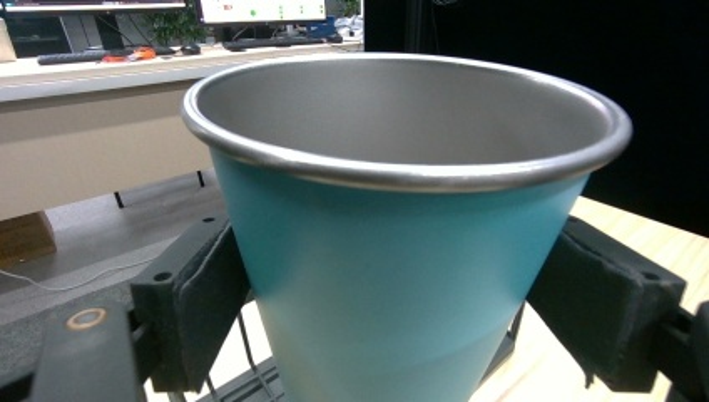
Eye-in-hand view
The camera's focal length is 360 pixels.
**Question:** How much farther off is point <191, 185> than point <49, 191>?
**Answer:** 0.93 m

**Question:** distance from camera to point <4, 223>?
**Answer:** 1.42 m

**Question:** does the camera sit more than 0.45 m from point <273, 386>
Return a boolean.
**Answer:** False

**Question:** Estimate the distance from the camera to point <410, 149>.
**Answer:** 0.13 m

**Question:** Please tell me whether point <612, 362> or point <507, 136> is farther from the camera.
**Answer:** Point <507, 136>

